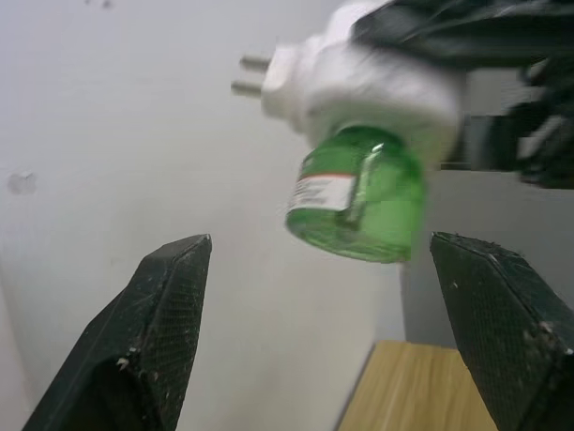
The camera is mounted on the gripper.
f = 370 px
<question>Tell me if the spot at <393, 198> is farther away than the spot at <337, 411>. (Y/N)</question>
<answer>N</answer>
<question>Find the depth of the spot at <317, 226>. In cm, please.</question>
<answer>11.0 cm</answer>
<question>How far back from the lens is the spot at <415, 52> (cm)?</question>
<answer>9.7 cm</answer>
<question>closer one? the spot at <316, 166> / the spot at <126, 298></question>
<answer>The spot at <126, 298></answer>
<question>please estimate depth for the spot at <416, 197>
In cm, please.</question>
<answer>11.1 cm</answer>
